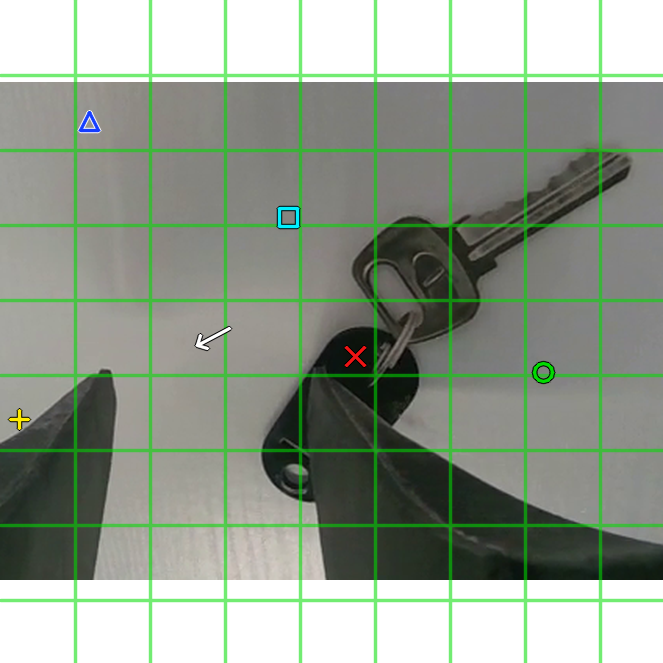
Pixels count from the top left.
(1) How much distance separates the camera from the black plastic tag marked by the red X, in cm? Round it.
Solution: 15
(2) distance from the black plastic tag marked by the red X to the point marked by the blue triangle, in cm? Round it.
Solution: 8
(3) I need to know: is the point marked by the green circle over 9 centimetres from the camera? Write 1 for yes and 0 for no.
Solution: 1
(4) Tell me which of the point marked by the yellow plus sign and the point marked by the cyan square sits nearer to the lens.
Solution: point marked by the cyan square
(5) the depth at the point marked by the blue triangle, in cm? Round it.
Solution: 14
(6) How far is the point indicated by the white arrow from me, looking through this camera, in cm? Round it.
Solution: 16
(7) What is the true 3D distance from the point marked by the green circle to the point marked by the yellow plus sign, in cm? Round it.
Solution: 13
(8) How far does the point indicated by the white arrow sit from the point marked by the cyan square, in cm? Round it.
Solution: 4
